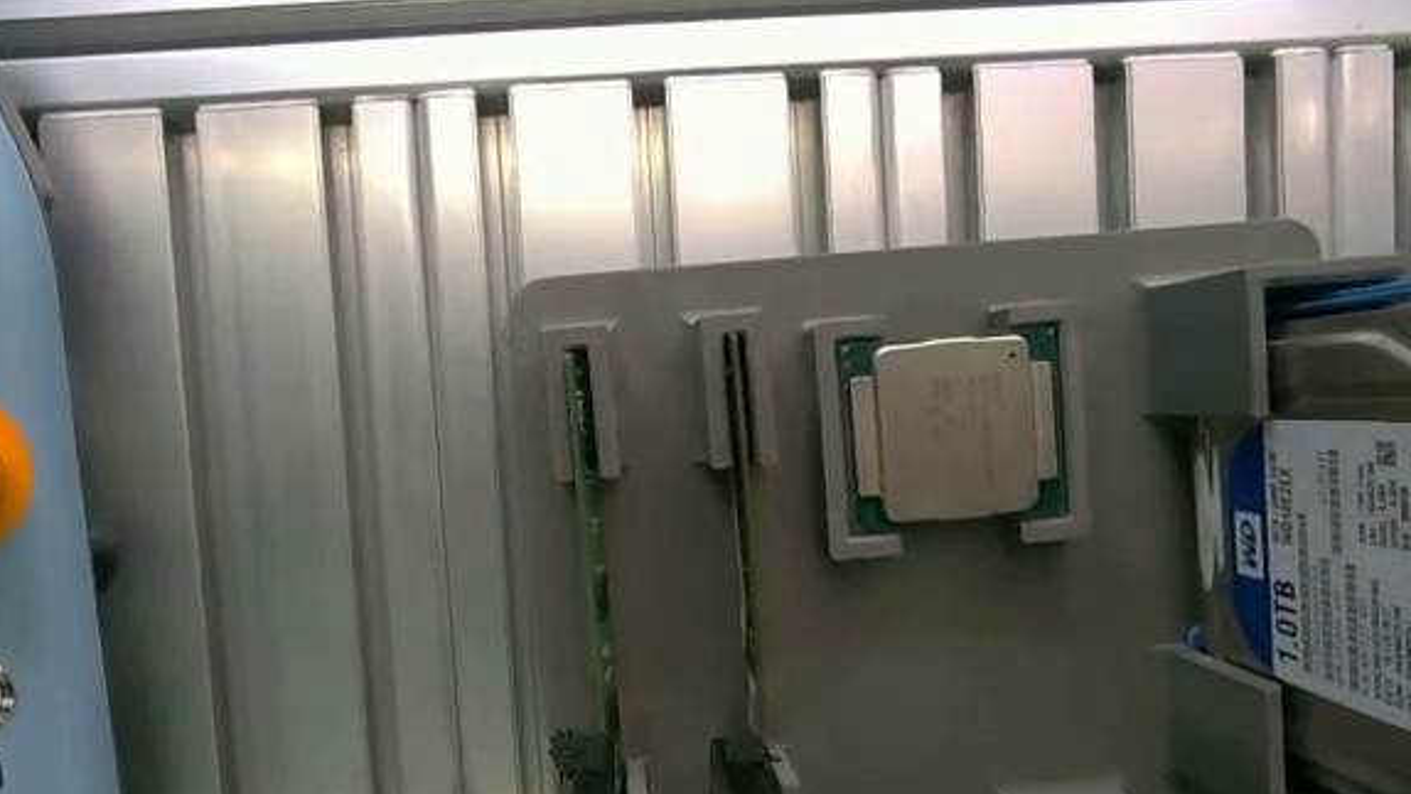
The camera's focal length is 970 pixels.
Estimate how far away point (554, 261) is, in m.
0.248
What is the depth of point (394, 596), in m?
0.254
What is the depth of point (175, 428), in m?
0.249
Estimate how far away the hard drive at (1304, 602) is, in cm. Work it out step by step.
Real size ≈ 10.3 cm
Edge pixels: (1304, 308), (1304, 775)
Apparent size = 775 - 308 = 467 px
Depth = focal length × real size / apparent size = 970 × 10.3 / 467 = 21.4 cm
